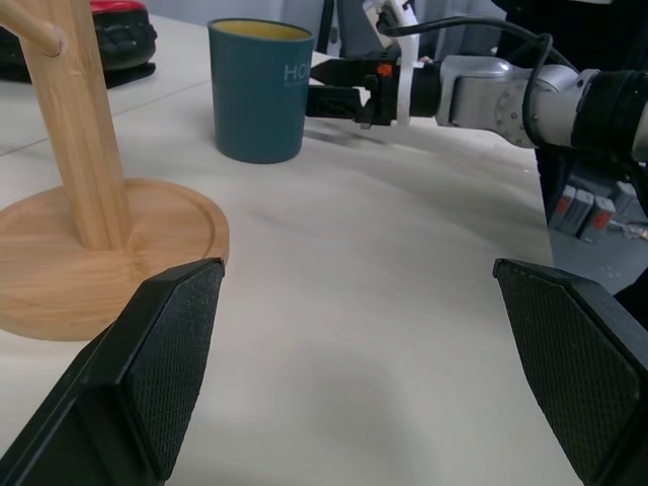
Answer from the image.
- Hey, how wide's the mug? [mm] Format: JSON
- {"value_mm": 73}
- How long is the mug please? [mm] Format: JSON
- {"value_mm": 117}
